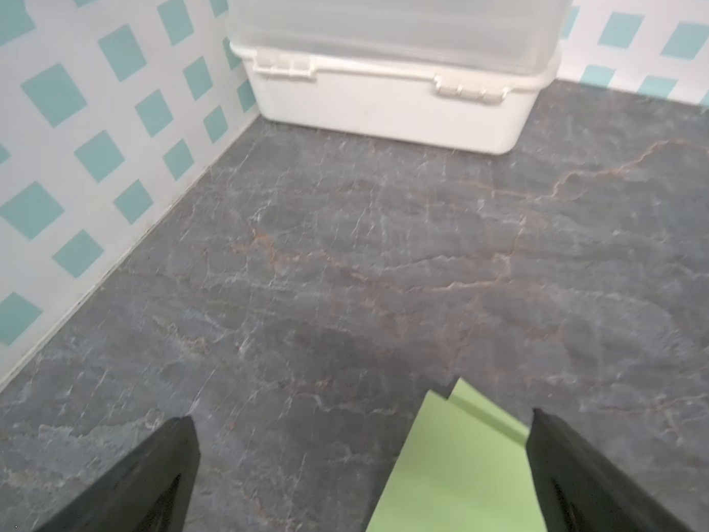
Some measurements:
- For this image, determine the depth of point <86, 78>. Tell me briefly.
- Somewhere near 10 inches.
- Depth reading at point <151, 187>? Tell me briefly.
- About 13 inches.
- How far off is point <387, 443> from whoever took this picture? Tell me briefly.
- I'd estimate 7 inches.
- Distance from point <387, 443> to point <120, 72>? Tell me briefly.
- 13 inches
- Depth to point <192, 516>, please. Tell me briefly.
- It's 7 inches away.
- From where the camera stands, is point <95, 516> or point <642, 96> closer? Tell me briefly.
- Pretty sure it's point <95, 516>.
